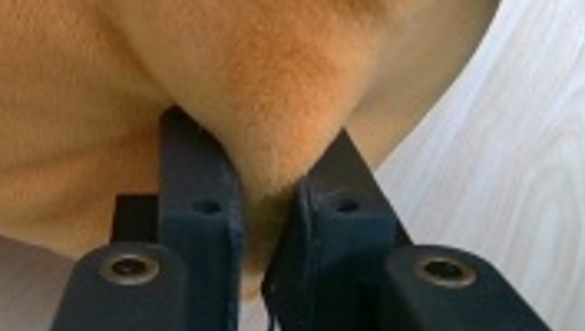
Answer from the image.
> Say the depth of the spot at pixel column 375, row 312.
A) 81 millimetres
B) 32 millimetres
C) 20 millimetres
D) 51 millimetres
A)
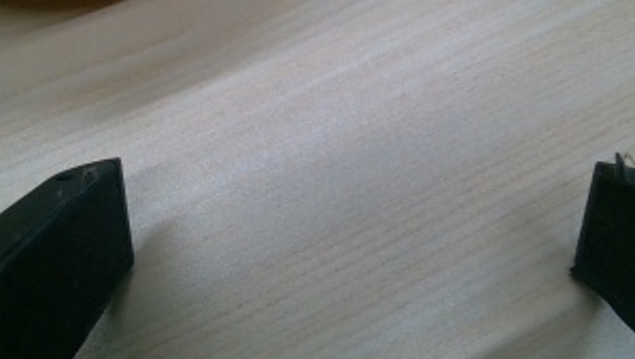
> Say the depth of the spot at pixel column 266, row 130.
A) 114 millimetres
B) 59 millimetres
A)
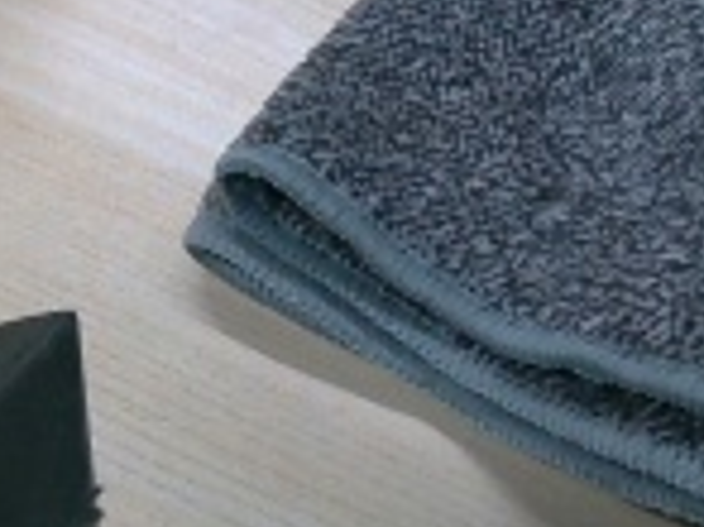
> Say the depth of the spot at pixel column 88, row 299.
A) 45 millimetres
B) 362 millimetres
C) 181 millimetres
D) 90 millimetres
C)
